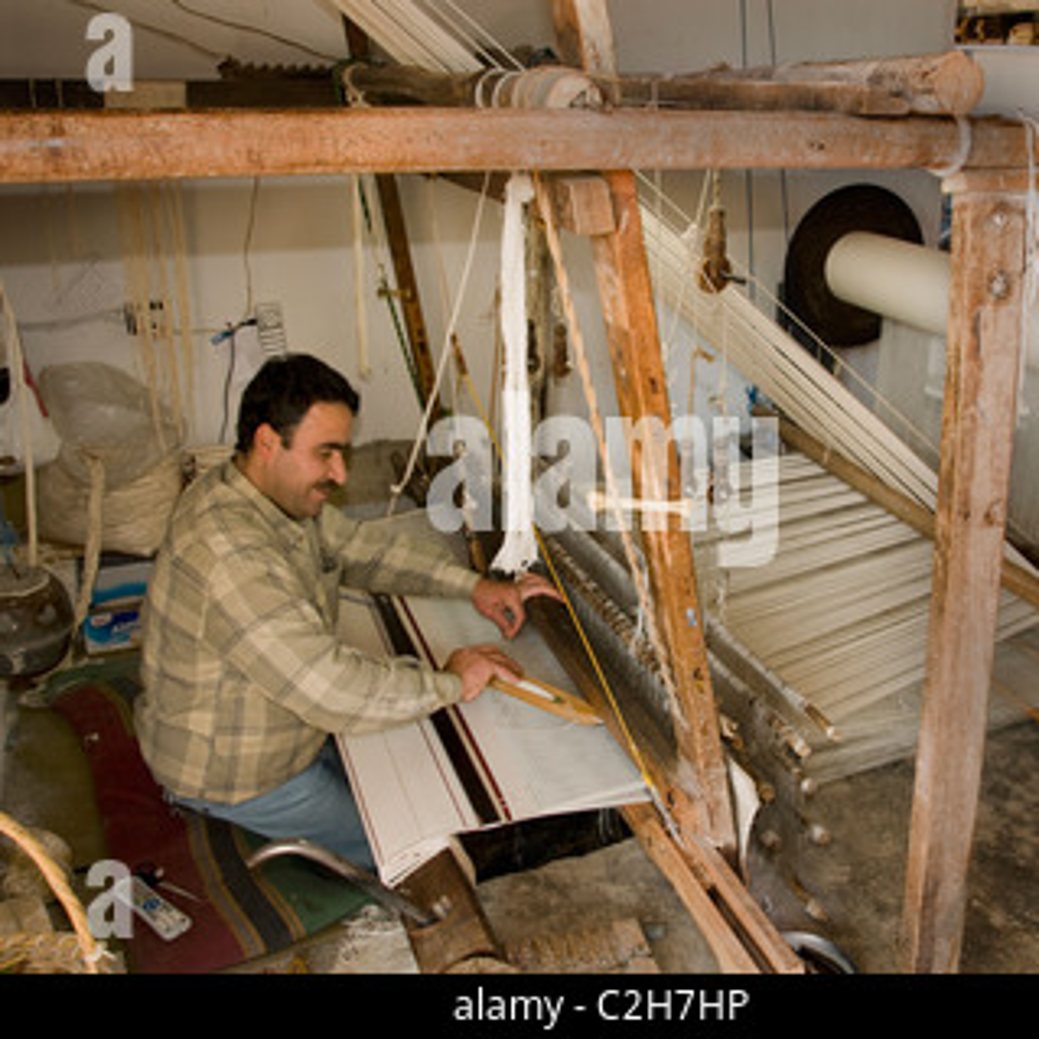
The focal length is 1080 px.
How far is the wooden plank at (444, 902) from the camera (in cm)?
229.1
